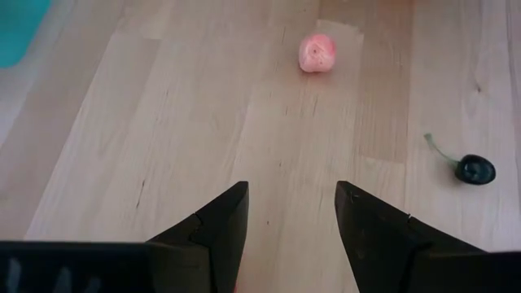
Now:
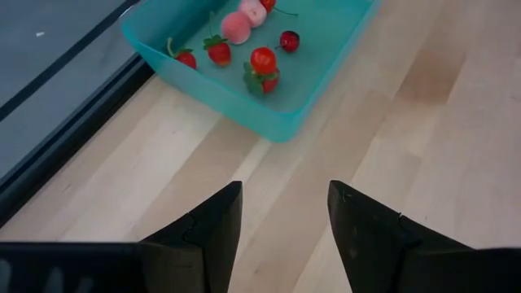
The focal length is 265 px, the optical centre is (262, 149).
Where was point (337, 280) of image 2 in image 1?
[83, 176]
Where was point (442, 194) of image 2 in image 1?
[181, 68]
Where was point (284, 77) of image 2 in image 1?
out of view
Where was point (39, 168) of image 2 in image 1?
out of view
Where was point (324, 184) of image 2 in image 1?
[62, 94]
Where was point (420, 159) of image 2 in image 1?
[159, 41]
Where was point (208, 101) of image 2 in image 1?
out of view
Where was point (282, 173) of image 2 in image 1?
[15, 98]
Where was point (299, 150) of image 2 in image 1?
[32, 70]
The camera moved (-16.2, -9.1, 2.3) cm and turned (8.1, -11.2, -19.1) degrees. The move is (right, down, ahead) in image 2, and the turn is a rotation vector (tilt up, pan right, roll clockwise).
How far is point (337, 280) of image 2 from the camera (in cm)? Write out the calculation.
Match in image 1: (83, 176)
Lens distortion: small
With the camera's turn undone = (83, 176) rotated by (-8.1, 11.2, 19.1) degrees = (144, 162)
Parallax in x = 144 − 337 = -193 px
Pixels from centre = 144 − 262 = -118 px
Depth = (focal length × move right − pixels from centre × move ahead) / parallax = (265 × (-16.2) − (-118) × 2.3) / (-193) = (-4293 − (-271.4)) / (-193) = -4021.6 / (-193) = 20.8 cm
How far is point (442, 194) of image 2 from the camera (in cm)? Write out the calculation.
Match in image 1: (181, 68)
Lens distortion: small
With the camera's turn undone = (181, 68) rotated by (-8.1, 11.2, 19.1) degrees = (259, 97)
Parallax in x = 259 − 442 = -183 px
Pixels from centre = 259 − 262 = -3 px
Depth = (focal length × move right − pixels from centre × move ahead) / parallax = (265 × (-16.2) − (-3) × 2.3) / (-183) = (-4293 − (-6.9)) / (-183) = -4286.1 / (-183) = 23.4 cm
